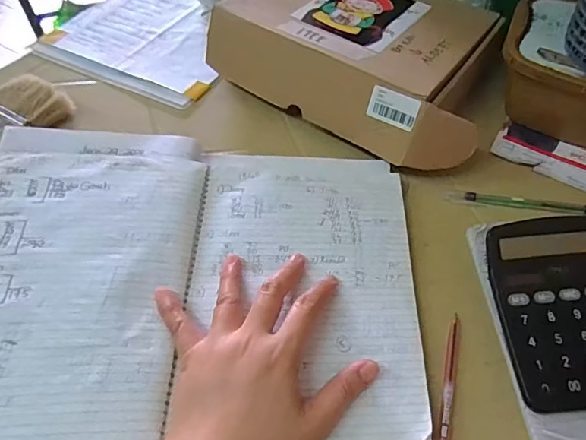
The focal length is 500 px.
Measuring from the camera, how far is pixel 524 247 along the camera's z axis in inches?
15.25

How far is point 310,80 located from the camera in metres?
0.503

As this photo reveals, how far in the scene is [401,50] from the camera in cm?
49.4

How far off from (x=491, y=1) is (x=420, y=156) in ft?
0.905

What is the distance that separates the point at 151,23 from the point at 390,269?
0.461 metres

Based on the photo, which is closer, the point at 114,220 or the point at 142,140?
the point at 114,220

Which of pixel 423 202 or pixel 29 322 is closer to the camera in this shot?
pixel 29 322

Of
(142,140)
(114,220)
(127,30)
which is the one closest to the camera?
(114,220)

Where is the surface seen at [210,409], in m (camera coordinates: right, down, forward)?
(-0.048, 0.114, 0.317)

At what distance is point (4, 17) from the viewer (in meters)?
2.259

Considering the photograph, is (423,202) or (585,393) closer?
(585,393)

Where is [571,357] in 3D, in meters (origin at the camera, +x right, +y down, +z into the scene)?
(0.207, 0.102, 0.349)

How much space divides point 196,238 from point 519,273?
0.878ft

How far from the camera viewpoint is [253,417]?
12.29 inches

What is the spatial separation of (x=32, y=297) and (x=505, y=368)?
357 millimetres

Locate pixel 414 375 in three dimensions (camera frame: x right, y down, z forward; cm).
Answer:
(8.9, 11.3, 35.8)

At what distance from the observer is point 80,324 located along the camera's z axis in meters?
0.384

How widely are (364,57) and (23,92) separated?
0.341 metres

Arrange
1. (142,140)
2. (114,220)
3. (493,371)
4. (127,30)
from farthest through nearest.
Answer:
(127,30) > (142,140) > (114,220) > (493,371)

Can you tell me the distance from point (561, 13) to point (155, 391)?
1.739 ft

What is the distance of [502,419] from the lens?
34.6 cm

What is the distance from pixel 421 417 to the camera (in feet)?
1.105

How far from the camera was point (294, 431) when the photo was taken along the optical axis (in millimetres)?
320
